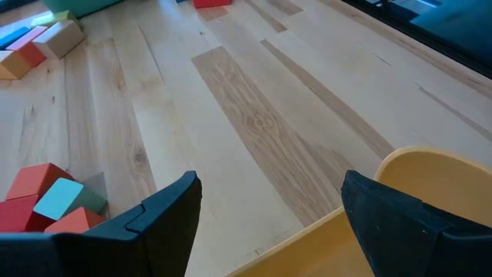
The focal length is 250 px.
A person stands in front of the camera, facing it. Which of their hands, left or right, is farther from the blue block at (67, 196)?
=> left
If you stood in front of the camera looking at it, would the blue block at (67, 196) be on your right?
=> yes
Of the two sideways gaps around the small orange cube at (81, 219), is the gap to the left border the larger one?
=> no
